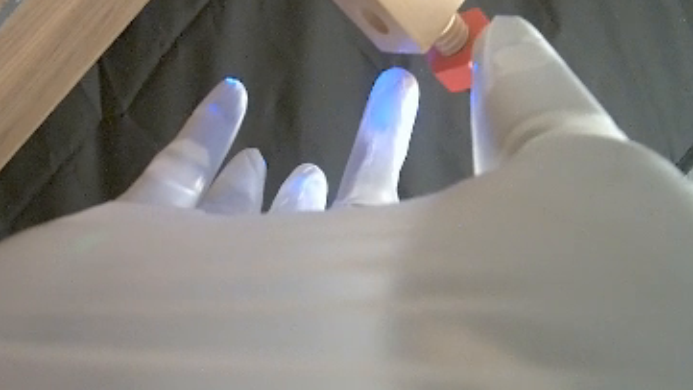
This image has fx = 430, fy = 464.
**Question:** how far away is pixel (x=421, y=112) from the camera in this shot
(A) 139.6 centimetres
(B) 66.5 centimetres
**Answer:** (B) 66.5 centimetres

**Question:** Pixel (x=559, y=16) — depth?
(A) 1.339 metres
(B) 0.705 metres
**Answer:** (B) 0.705 metres

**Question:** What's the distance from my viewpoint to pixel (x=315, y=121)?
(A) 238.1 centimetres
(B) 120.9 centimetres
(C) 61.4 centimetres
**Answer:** (C) 61.4 centimetres

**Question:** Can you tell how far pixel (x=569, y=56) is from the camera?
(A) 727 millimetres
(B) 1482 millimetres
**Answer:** (A) 727 millimetres

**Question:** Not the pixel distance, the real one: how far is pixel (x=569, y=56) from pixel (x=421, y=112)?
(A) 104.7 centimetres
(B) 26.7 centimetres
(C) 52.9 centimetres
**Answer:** (B) 26.7 centimetres

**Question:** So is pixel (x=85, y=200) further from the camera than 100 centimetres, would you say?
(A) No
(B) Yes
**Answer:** (A) No

